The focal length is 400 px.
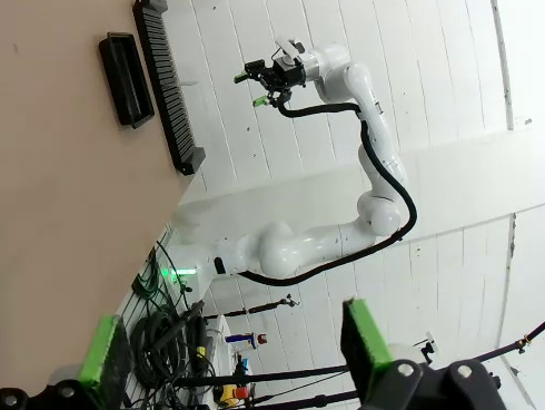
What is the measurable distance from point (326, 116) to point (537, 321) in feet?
8.251

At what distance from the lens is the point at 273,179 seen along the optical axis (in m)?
2.296

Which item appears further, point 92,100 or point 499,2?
point 499,2

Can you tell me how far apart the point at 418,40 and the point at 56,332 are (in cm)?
224.3

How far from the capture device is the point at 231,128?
222.5cm

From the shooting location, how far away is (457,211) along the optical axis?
7.864ft

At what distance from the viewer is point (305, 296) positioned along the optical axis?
2616 mm

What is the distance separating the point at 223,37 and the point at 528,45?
1904 millimetres

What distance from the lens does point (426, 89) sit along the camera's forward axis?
2.143m

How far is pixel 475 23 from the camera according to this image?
6.579 feet

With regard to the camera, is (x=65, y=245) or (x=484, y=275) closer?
(x=65, y=245)

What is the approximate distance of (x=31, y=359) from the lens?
351 millimetres

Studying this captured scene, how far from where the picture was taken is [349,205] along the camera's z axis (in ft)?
7.453

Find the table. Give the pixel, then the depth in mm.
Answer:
[15,106], 400 mm

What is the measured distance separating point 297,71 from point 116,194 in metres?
0.588

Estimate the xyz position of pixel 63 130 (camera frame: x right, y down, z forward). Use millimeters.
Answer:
(-293, -103, 508)

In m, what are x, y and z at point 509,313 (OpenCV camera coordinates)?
(1.894, 0.869, 2.736)

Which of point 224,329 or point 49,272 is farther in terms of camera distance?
point 224,329
